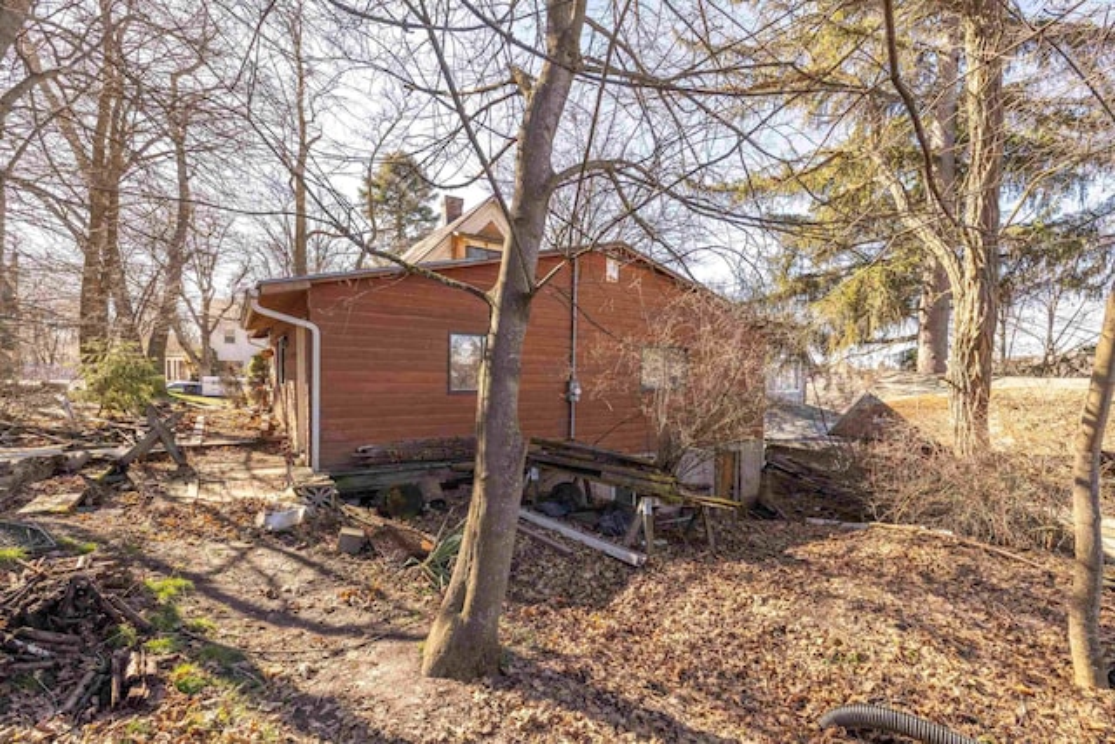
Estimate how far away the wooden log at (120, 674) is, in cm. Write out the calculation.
Edge pixels: (123, 648), (111, 708)
Physical span: about 36.7 cm
Span in the image = sqrt((123 - 111)^2 + (708 - 648)^2) = 61 px
Focal length: about 550 px
Depth = focal length * physical span / span in the image = 550 * 36.7 / 61 = 330.9 cm
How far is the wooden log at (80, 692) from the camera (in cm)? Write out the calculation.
Edge pixels: (95, 670), (64, 713)
Physical span: about 30.8 cm
Span in the image = sqrt((95 - 64)^2 + (713 - 670)^2) = 53 px
Depth = focal length * physical span / span in the image = 550 * 30.8 / 53 = 319.6 cm
